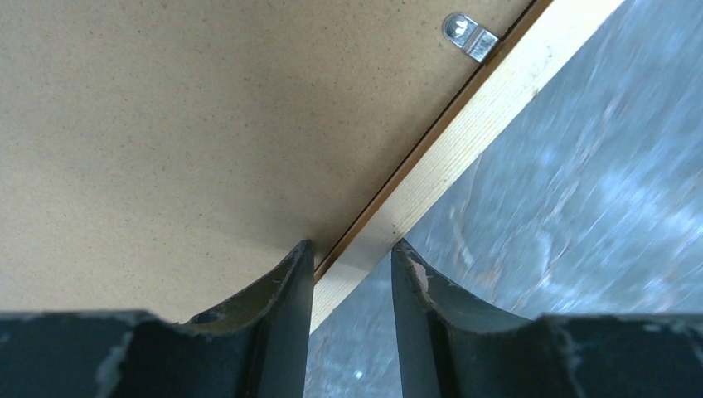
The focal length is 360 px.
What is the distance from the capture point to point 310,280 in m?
0.127

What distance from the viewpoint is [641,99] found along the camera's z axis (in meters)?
0.120

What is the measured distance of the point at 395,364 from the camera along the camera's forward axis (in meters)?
0.213

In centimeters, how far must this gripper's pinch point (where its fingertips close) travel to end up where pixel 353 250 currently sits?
0.3

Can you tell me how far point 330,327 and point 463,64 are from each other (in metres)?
0.149

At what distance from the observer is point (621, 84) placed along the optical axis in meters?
0.118

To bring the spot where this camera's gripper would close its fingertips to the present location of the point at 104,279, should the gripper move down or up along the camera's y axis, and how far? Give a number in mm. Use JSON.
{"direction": "down", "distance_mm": 20}

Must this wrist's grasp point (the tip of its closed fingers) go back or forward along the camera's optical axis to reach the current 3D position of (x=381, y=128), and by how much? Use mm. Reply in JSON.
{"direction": "back", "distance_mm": 26}

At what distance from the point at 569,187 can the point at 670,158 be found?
0.035 meters

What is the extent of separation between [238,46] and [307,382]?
20.3 cm

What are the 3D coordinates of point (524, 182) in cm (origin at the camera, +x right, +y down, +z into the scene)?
(6.5, -0.7, 14.0)

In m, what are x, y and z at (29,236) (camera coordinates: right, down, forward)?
(-0.146, 0.016, 0.159)

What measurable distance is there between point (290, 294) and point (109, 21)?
10.1cm

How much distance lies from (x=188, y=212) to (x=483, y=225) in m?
0.124

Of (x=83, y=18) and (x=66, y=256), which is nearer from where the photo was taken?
(x=83, y=18)

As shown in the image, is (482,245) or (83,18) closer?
(83,18)

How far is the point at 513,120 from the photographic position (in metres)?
0.127

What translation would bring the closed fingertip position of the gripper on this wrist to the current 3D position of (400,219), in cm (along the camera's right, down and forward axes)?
(1.9, -1.1, -1.2)

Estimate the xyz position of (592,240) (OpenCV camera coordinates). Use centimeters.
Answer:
(10.2, 1.8, 15.4)

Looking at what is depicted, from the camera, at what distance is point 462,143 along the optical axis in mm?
119

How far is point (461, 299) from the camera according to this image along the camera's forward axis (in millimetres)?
83

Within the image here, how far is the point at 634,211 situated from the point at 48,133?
0.753 ft

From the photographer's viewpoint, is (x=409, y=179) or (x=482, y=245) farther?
(x=482, y=245)

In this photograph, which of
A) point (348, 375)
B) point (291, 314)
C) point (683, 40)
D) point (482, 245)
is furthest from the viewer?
point (348, 375)

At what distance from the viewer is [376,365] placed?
21.4 centimetres

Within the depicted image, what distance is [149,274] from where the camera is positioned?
0.551 ft

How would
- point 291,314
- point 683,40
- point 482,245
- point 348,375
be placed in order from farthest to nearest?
point 348,375 > point 482,245 > point 683,40 > point 291,314
